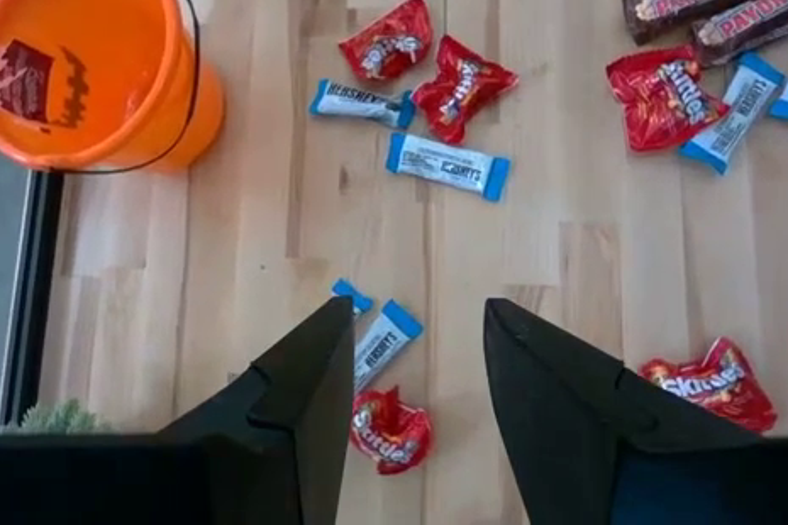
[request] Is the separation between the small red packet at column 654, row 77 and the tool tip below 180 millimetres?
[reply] No
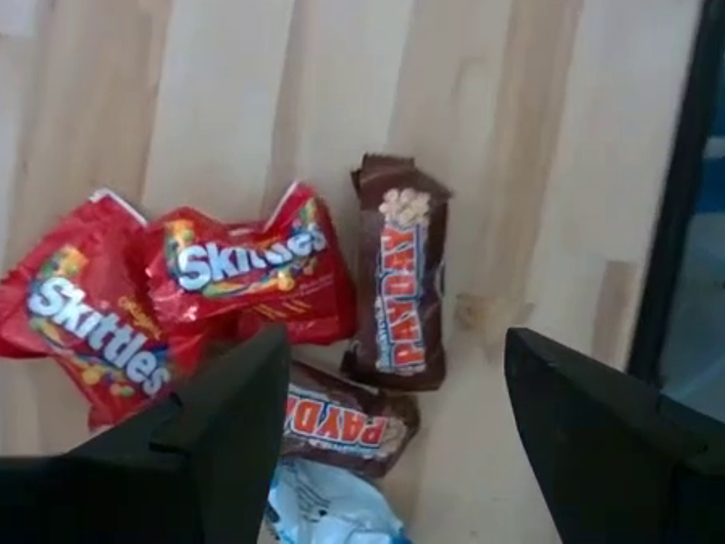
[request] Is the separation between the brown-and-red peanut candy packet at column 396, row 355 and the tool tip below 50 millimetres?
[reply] No
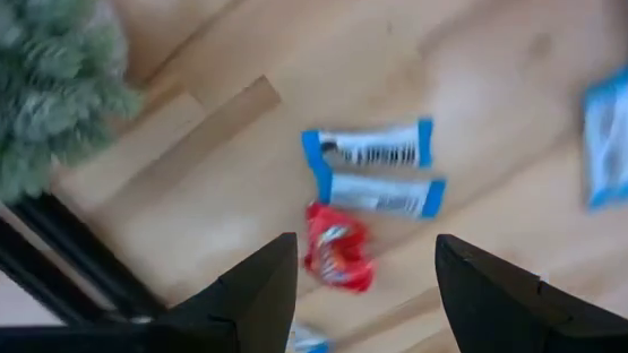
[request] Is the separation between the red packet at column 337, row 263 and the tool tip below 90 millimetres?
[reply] No
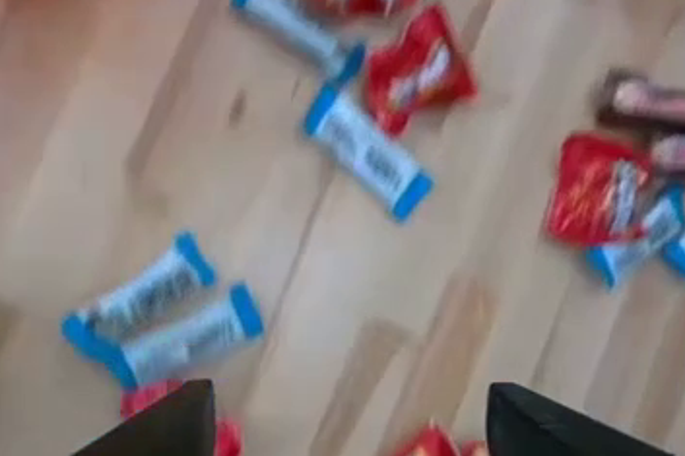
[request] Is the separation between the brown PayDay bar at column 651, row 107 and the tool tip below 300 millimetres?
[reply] No
